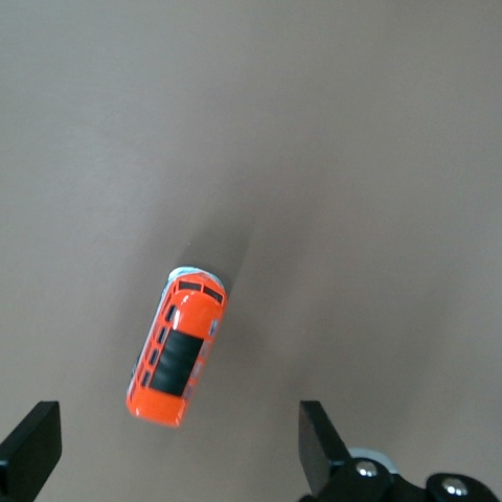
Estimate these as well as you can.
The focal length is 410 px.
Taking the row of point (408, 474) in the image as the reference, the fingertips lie above it.
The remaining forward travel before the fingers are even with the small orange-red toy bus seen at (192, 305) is 0.144 m.
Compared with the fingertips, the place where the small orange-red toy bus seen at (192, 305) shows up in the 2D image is higher.
